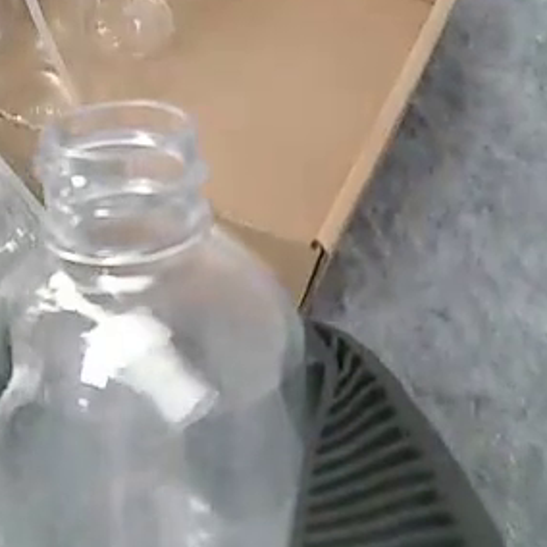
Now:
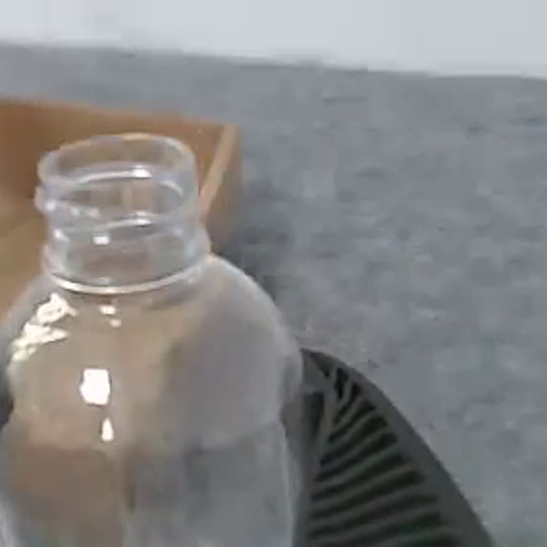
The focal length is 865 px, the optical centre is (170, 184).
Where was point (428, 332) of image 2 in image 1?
out of view
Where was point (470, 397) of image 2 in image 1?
out of view
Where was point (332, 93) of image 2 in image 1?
out of view
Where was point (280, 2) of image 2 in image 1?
out of view
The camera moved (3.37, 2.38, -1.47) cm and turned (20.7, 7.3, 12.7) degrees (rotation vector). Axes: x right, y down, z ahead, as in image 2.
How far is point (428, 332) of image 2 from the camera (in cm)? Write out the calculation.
Match in image 1: out of view, so can't triangulate
Depth by eye ~ 32.0 cm
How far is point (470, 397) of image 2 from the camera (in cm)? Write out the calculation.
Match in image 1: out of view, so can't triangulate
Depth by eye ~ 29.4 cm
